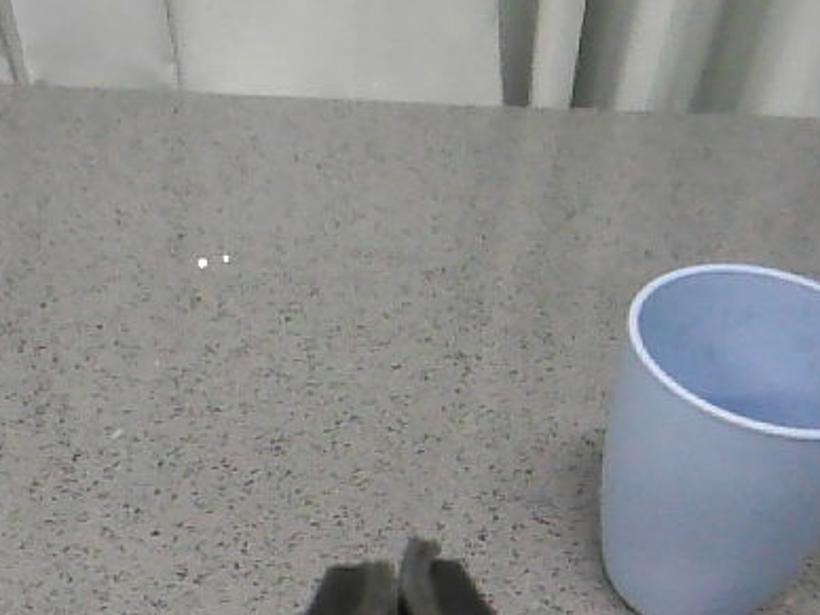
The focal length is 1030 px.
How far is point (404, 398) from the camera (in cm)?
42.6
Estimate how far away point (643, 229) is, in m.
0.539
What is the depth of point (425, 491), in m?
0.387
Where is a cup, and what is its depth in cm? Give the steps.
Pixel: (763, 385)
Endpoints: (619, 592), (816, 282)
Span in the image = √((816 - 619)² + (592 - 282)²) = 367 px
True span ≈ 11.7 cm
Depth = focal length × true span / span in the image = 1030 × 11.7 / 367 = 32.8 cm
